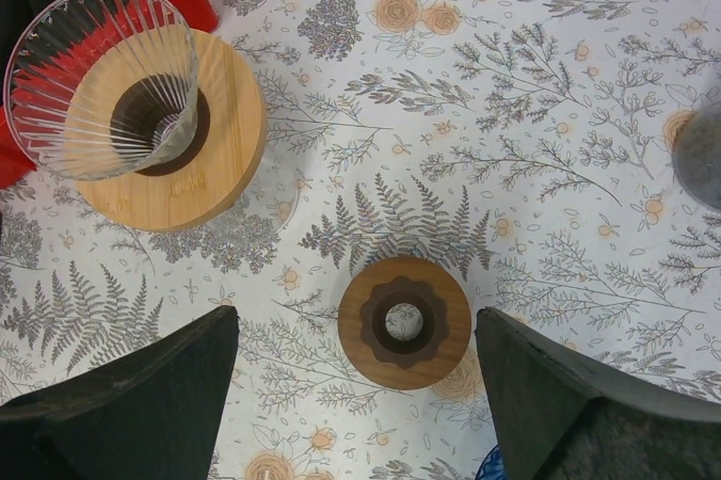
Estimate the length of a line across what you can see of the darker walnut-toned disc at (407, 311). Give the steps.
True size ≈ 9.7 cm
Opposite edges: (386, 386), (422, 260)
Size in the image = √((422 - 386)² + (386 - 260)²) = 131 px
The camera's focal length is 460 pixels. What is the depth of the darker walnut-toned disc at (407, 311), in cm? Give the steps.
Depth = focal length · true size / size in the image = 460 · 9.7 / 131 = 34.1 cm
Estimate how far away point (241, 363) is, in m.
0.383
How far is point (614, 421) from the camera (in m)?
0.068
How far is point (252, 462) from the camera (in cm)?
37.2
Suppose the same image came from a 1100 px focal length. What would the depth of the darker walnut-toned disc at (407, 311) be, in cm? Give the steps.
Depth = focal length · true size / size in the image = 1100 · 9.7 / 131 = 81.5 cm
